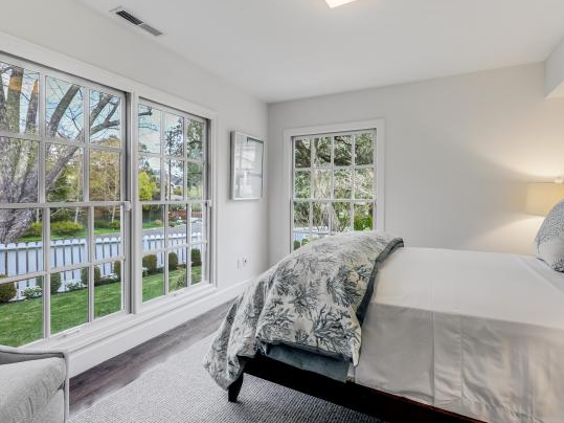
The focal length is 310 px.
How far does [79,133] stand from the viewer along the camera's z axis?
222 cm

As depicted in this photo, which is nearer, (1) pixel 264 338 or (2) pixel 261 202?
(1) pixel 264 338

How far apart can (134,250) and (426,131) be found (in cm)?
308

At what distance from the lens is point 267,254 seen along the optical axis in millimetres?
4291

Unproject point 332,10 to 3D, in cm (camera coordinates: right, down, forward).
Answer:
(35, -139, 206)

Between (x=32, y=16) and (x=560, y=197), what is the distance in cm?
400

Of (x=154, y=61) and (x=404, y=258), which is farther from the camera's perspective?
(x=154, y=61)

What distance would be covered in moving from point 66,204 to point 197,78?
1659 mm

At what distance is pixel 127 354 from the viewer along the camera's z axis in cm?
243

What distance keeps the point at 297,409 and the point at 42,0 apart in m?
2.88

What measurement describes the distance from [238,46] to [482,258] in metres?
2.56

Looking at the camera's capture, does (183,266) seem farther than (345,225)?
No

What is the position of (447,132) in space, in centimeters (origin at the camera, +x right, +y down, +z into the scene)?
(175, -84, 316)

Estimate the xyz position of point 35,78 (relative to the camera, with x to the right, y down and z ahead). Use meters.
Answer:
(-1.55, -0.85, 1.97)

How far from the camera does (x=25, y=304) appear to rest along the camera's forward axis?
6.70 feet

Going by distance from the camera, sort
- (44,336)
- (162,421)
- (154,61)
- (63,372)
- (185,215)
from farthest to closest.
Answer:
(185,215) > (154,61) > (44,336) > (162,421) > (63,372)

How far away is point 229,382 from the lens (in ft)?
5.54

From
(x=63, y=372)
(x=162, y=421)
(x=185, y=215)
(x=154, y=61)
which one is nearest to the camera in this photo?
(x=63, y=372)

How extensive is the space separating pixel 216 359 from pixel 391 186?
260cm

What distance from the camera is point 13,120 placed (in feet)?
6.23

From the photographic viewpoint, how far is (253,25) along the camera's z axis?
227 cm

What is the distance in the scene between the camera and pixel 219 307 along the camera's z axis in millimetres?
3413

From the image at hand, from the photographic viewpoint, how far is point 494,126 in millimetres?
2962
